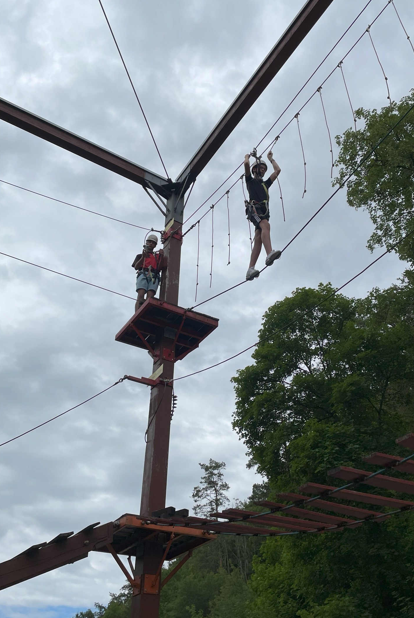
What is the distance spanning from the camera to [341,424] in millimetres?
14037

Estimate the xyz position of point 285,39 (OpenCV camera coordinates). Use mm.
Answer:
(1207, -4111, 8676)

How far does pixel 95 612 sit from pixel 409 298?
56.4 m

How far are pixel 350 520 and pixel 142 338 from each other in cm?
445

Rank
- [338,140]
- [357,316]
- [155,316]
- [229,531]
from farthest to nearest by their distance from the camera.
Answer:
[357,316], [338,140], [155,316], [229,531]

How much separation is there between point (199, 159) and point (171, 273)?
2398 mm

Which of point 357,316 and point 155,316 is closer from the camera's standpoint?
point 155,316

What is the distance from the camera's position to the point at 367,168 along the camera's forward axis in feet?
48.6

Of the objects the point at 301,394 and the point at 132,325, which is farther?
the point at 301,394

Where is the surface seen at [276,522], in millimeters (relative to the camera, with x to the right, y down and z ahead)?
(809, 2469, 6541)

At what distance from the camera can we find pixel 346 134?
15.2 m

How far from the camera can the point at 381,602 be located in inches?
507

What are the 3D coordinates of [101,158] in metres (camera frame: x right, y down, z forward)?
(-2.08, -2.95, 11.10)

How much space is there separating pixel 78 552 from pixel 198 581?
28.7 metres

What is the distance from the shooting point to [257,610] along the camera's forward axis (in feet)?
52.6

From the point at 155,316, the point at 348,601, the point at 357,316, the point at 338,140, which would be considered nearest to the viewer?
the point at 155,316

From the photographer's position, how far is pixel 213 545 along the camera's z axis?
43.1 meters

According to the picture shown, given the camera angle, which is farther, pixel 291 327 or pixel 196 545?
pixel 291 327

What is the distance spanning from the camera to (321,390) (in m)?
15.8

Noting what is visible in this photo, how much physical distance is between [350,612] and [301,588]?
7.85 ft

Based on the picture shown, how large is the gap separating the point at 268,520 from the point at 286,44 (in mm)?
6863

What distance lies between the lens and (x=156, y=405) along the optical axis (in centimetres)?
899

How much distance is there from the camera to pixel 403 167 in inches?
546
